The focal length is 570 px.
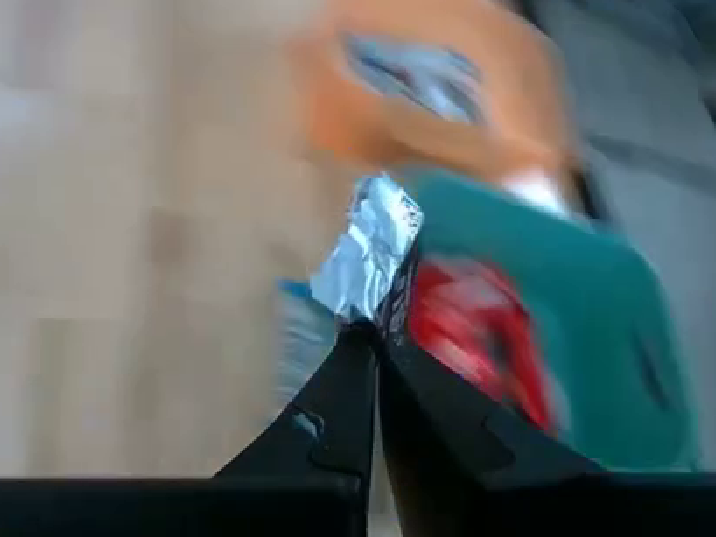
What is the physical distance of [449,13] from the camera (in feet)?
1.377

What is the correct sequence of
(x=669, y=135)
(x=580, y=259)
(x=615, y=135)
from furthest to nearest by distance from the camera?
(x=669, y=135), (x=615, y=135), (x=580, y=259)

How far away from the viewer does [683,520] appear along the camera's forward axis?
0.037 m

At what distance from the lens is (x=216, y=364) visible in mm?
284

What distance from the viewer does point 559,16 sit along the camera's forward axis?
252.2cm

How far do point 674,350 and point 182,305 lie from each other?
11.52 inches

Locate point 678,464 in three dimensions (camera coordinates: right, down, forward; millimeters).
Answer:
(179, 110, 327)

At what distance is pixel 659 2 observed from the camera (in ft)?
9.603

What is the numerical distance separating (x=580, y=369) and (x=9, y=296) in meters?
0.347

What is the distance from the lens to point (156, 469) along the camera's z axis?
25.1cm

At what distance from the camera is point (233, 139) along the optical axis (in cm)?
34.2

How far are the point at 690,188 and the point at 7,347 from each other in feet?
8.888

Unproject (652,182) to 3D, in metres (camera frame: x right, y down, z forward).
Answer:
(1.162, -0.340, 2.309)

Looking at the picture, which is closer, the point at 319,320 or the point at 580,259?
the point at 319,320

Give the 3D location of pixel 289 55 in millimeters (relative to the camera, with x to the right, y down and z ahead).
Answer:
(-48, -148, 394)

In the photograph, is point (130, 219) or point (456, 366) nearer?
point (130, 219)

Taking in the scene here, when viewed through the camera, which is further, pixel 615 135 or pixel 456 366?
pixel 615 135

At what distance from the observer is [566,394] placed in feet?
1.273

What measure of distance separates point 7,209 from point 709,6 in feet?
11.727

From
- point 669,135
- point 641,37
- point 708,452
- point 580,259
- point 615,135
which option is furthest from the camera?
point 641,37

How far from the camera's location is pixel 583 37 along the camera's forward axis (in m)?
2.549

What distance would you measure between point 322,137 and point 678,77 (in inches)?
120.00

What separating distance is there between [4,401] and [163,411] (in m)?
0.066
